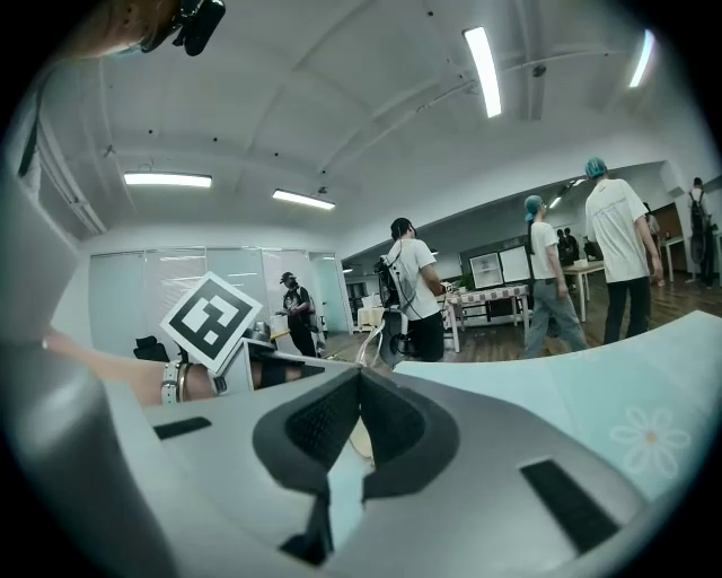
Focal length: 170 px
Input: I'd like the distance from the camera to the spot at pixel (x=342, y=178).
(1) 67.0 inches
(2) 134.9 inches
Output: 2
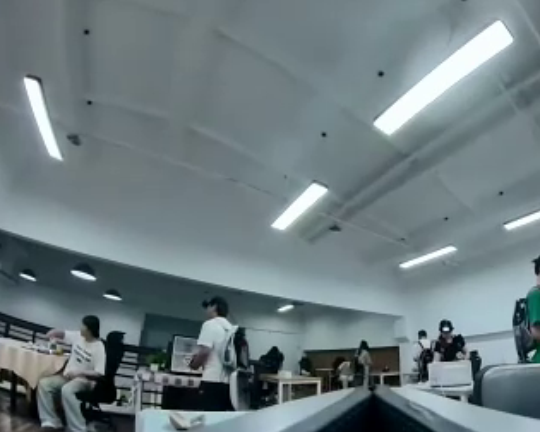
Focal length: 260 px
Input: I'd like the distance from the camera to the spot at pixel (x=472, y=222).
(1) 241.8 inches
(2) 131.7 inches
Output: 2
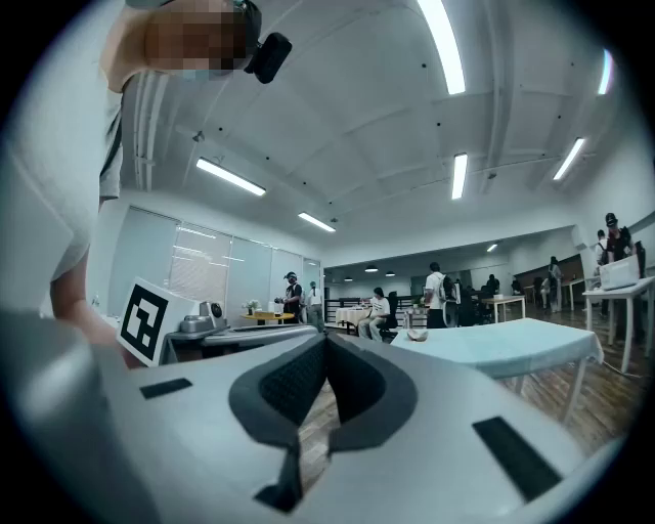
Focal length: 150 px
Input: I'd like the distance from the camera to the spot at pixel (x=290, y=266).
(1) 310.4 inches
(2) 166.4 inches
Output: 2
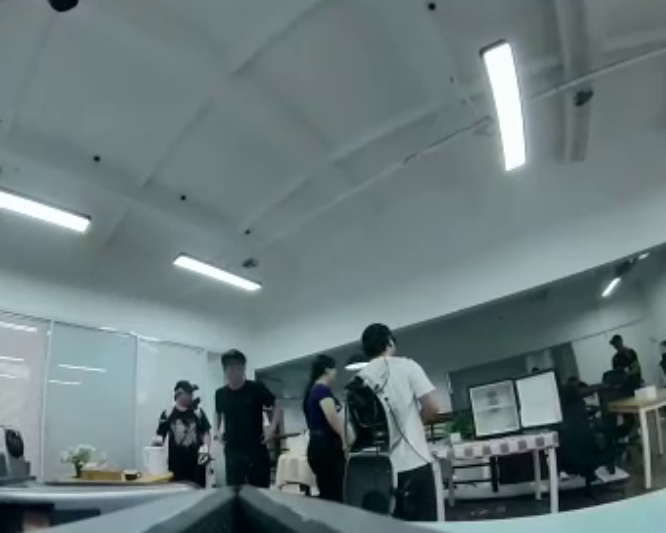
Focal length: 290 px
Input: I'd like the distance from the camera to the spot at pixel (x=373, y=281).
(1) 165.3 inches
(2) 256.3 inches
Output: 1
